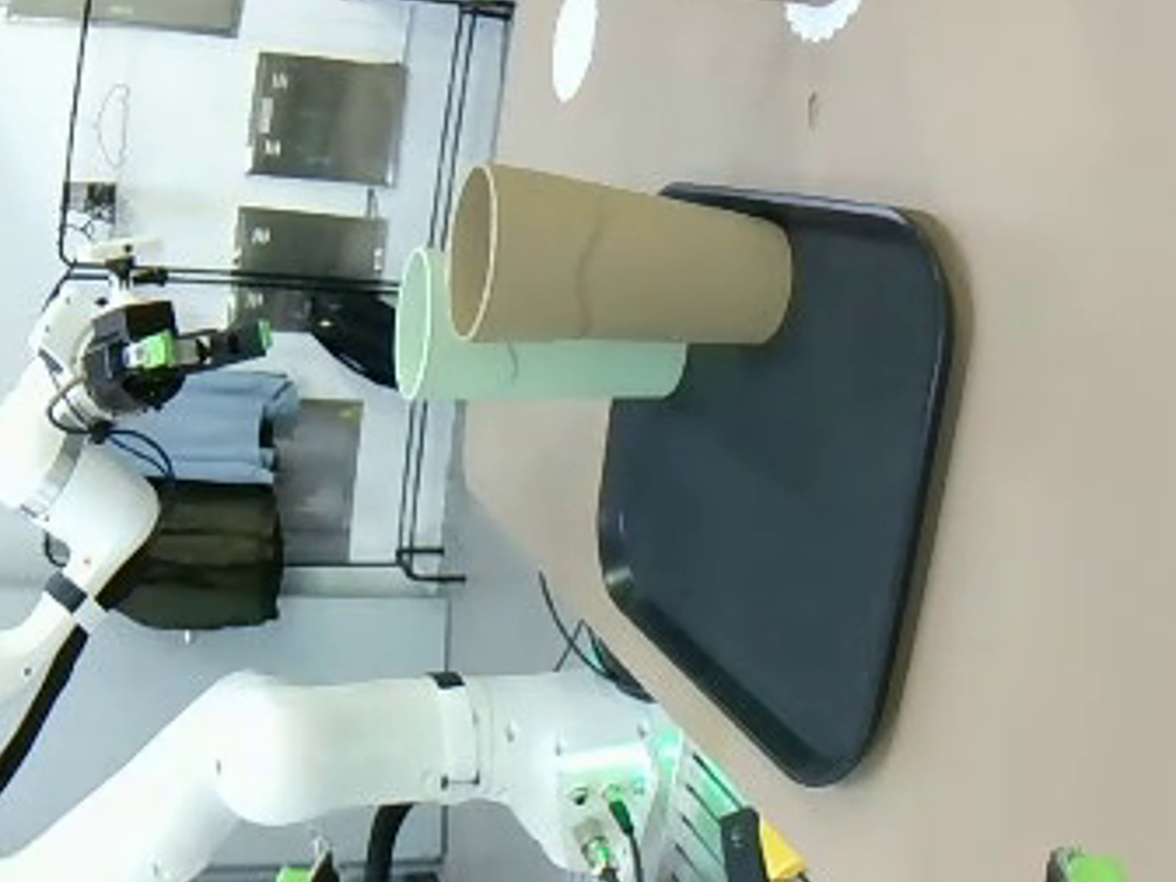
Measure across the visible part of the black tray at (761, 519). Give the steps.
True size ≈ 26.3 cm
Opposite edges: (727, 712), (814, 202)
Size in pixels = √((814 − 727)² + (712 − 202)²) = 517 px
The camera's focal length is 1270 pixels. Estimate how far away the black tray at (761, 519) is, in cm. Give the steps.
Distance from the camera = focal length × true size ÷ size in pixels = 1270 × 26.3 ÷ 517 = 64.6 cm
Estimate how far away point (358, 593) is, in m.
4.527
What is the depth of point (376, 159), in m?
4.145
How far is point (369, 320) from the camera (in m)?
4.227
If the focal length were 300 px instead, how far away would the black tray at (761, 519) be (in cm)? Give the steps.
Distance from the camera = focal length × true size ÷ size in pixels = 300 × 26.3 ÷ 517 = 15.3 cm
